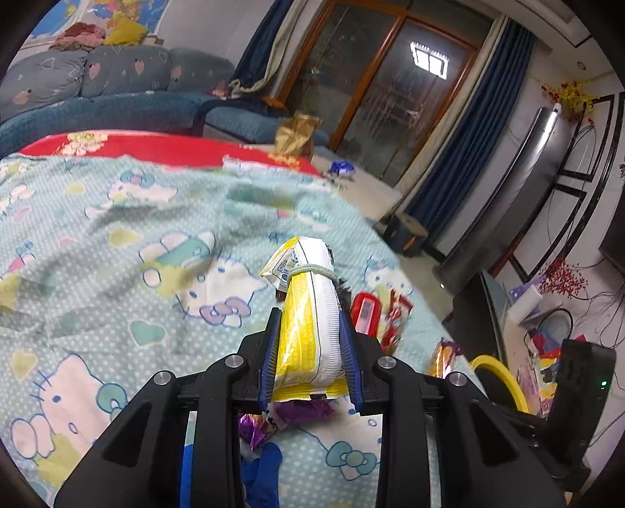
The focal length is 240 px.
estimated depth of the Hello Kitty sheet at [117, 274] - 5.9 in
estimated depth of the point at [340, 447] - 5.3 in
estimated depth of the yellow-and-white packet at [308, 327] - 4.2 in
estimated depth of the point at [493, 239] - 56.4 in
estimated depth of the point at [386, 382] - 2.7 in
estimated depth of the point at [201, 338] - 6.4 in
